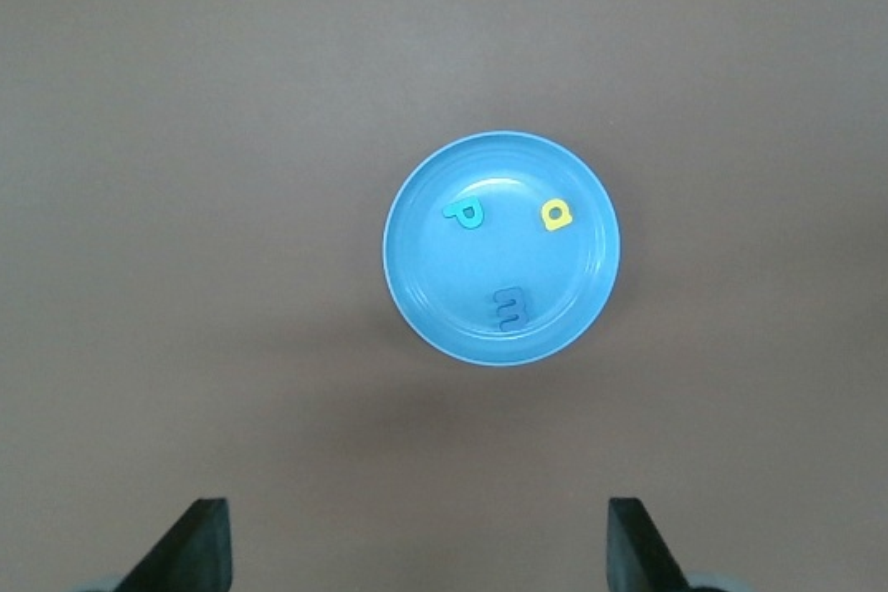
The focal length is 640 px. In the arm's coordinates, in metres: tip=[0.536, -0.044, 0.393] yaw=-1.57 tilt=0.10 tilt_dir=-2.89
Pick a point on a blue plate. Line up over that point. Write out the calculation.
Blue plate: pixel (424, 288)
Where the gripper would land: (437, 258)
Offset right in the picture ≈ -0.012 m
Offset up in the picture ≈ -0.025 m
Picture right, in the arm's axes = (cos(yaw), sin(yaw)) = (cos(-1.57), sin(-1.57)) = (0.001, -1.000)
Picture up, in the arm's axes = (-sin(yaw), cos(yaw)) = (1.000, 0.001)
Move = offset right × picture right + offset up × picture up = -0.012 × (0.001, -1.000) + (-0.025) × (1.000, 0.001) = (-0.025, 0.012) m
Goal = tip + move = (0.536, -0.044) + (-0.025, 0.012) = (0.511, -0.032) m
Distance to move = √((-0.025)² + 0.012²) = 0.028 m
Lined up already (within 0.02 m)? 0.028 ≥ 0.02, so no
